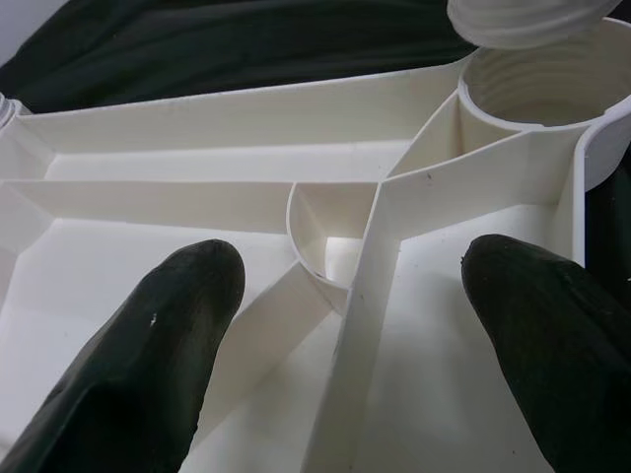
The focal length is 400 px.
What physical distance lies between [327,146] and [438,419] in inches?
5.49

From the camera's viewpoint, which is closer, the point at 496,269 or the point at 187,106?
the point at 496,269

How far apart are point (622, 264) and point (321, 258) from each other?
100 millimetres

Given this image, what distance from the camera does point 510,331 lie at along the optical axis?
78mm

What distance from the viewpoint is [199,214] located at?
197 mm

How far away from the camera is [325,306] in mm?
149

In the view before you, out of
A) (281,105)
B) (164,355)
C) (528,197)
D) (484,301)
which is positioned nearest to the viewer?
(164,355)

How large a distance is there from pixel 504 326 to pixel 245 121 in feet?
0.575

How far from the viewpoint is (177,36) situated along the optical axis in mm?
356

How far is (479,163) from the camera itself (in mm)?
122

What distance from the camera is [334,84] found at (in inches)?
7.06

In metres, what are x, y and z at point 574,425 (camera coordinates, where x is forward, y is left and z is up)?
(0.060, -0.040, -0.029)

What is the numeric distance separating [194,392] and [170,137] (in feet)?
0.673

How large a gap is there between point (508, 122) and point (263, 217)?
0.345 ft

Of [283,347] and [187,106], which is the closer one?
[283,347]

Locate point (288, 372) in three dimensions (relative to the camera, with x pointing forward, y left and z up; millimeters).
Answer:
(140, 9, -48)

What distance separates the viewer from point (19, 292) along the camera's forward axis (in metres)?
0.233

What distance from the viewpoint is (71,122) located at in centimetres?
27.2

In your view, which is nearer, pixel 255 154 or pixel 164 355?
pixel 164 355

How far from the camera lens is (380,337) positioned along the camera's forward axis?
0.132 meters

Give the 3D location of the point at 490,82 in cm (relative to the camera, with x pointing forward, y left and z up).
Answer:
(14.4, -6.4, 5.6)

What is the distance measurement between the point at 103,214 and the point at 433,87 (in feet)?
0.620

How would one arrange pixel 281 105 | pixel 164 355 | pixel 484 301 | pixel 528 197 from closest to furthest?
1. pixel 164 355
2. pixel 484 301
3. pixel 528 197
4. pixel 281 105
